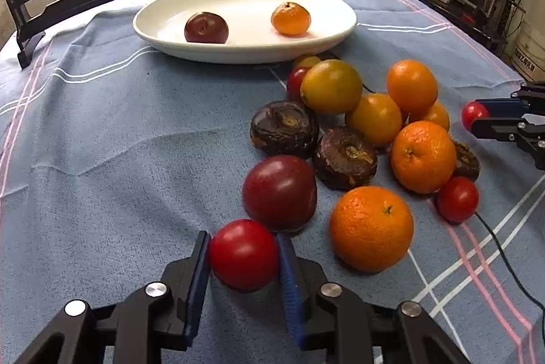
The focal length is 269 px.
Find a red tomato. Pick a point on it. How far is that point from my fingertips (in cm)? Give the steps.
Where the fingertips would meet: at (242, 243), depth: about 13.1 cm
Red tomato: at (243, 254), depth: about 10.5 cm
Ahead = object depth - fingertip depth = 10.5 - 13.1 = -2.6 cm
Right of the fingertips: about 0.1 cm
Down from the fingertips: about -0.2 cm
Distance = sqrt(ahead^2 + right^2 + down^2) = sqrt((-2.6)^2 + 0.1^2 + (-0.2)^2) = 2.6 cm
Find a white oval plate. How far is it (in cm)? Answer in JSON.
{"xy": [246, 54], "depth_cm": 19.6}
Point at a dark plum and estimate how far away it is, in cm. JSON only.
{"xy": [206, 28], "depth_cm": 21.1}
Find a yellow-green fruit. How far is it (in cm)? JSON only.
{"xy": [330, 87], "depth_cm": 15.4}
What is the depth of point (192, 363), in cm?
9.8
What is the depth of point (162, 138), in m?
0.180
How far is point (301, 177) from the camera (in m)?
0.124
